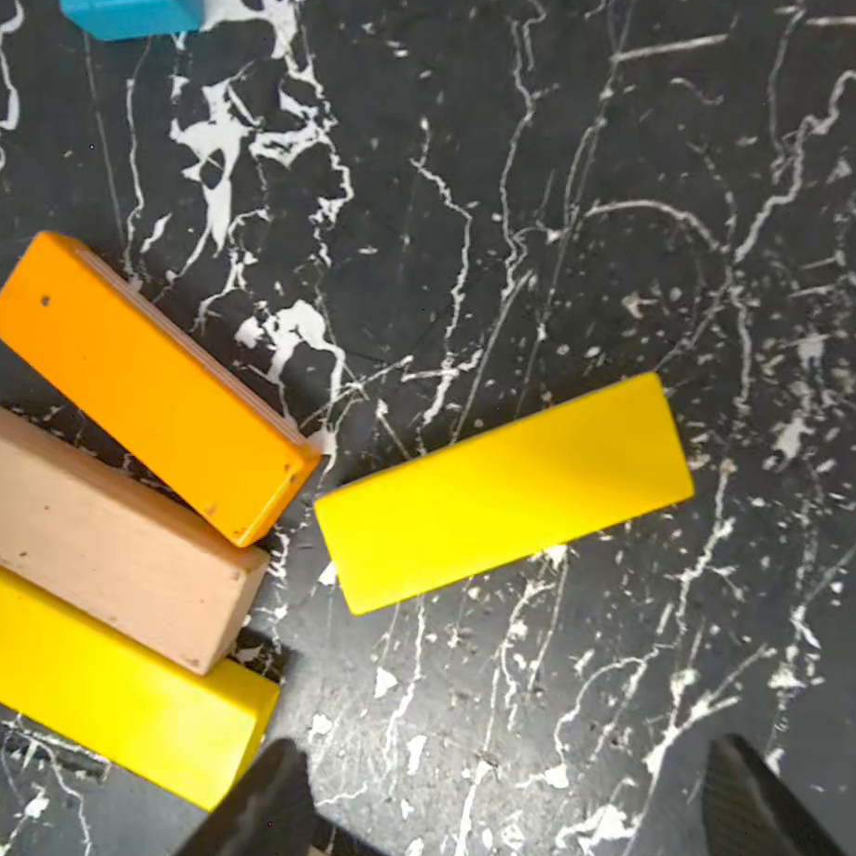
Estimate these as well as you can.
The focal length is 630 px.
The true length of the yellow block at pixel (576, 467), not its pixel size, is 8.9 centimetres.
